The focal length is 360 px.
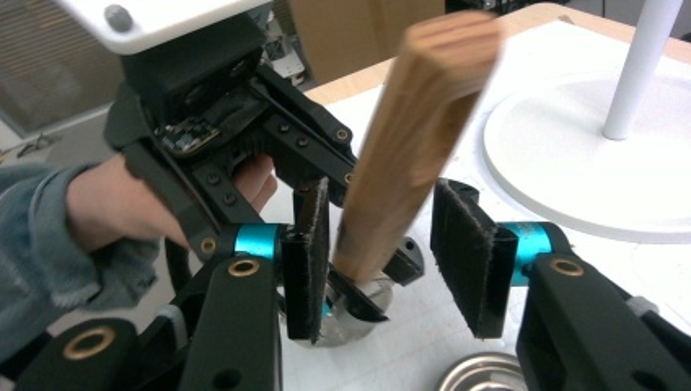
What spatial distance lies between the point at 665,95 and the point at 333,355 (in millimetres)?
361

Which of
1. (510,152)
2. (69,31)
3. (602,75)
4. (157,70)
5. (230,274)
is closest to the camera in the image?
(230,274)

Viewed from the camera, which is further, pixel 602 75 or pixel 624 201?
pixel 602 75

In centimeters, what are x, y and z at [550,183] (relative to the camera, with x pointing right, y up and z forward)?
(15.9, 0.9, 27.5)

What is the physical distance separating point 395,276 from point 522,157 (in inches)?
8.30

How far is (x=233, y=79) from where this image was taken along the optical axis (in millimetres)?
133

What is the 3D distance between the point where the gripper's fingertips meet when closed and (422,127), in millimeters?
46

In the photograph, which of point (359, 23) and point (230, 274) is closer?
point (230, 274)

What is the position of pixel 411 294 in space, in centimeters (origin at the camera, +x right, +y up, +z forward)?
(4.6, -7.0, 24.9)

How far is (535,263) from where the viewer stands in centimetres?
6.6

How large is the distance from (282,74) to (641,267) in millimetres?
1864

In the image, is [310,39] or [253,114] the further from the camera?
[310,39]

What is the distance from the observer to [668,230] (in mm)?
226

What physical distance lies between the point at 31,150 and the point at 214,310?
2.769 m

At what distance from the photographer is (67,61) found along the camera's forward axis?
2.088 meters

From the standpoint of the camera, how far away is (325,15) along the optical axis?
1630mm

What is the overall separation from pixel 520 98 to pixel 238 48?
12.96 inches

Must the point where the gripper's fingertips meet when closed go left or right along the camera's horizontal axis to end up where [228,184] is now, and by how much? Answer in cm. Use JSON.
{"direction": "left", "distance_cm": 5.5}

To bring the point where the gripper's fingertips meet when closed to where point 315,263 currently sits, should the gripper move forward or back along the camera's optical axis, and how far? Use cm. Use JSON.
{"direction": "back", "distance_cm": 3.3}

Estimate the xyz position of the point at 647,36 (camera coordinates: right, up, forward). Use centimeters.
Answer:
(20.2, 10.5, 23.5)

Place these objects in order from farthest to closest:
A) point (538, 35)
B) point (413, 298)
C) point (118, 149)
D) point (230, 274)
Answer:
point (538, 35)
point (413, 298)
point (118, 149)
point (230, 274)

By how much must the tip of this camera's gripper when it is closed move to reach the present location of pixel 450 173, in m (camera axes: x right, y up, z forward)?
(0.086, 0.025, 0.209)

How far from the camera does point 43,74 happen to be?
2.091 meters

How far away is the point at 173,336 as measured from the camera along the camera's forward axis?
64 mm

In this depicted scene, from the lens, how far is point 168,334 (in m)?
0.064

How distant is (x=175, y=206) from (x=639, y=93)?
319mm

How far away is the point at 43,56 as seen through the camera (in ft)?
6.689
